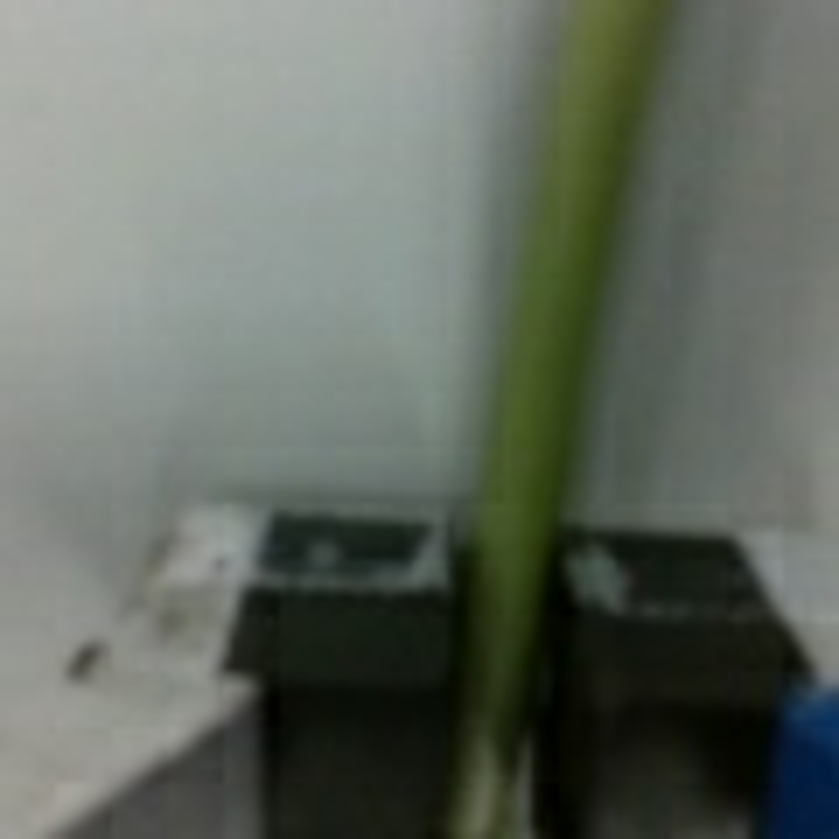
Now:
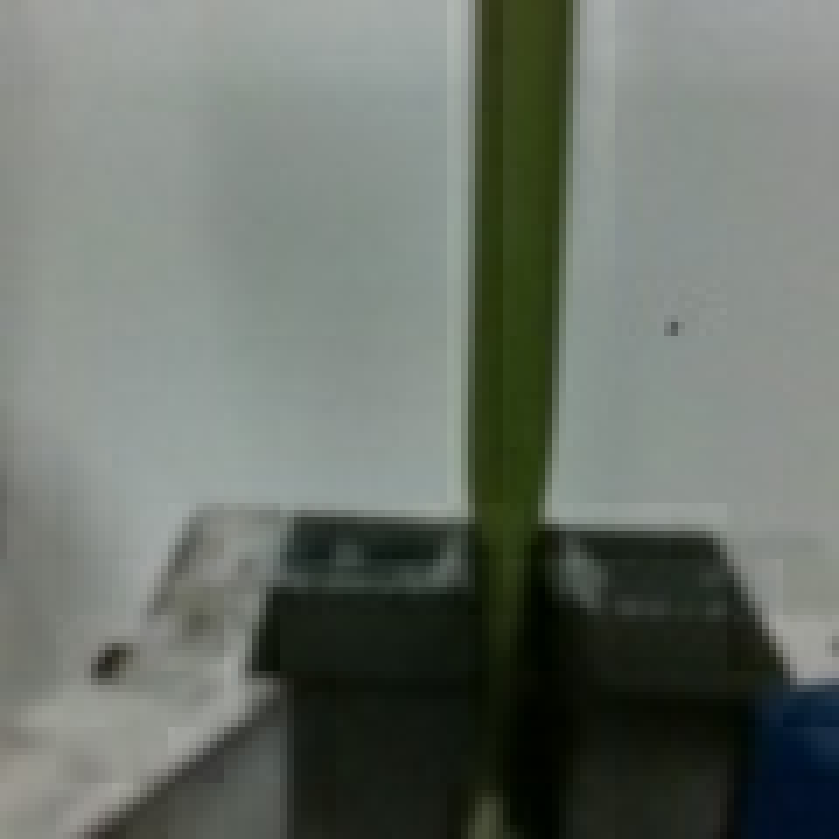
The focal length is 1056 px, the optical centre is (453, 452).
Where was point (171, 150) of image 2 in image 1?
out of view
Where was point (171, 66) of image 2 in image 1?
out of view
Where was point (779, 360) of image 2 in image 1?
out of view
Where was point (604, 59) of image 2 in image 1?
out of view
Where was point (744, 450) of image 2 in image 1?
out of view
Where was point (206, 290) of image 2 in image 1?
out of view
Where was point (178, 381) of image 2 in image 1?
out of view
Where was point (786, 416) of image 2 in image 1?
out of view
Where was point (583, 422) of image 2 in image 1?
out of view
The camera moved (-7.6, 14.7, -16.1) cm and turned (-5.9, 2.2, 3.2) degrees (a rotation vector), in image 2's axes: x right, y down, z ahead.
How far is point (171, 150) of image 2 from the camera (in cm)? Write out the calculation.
Same point in image 1: out of view, so can't triangulate
Depth: about 24.7 cm
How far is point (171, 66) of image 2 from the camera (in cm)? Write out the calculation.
Same point in image 1: out of view, so can't triangulate
Depth: about 24.0 cm
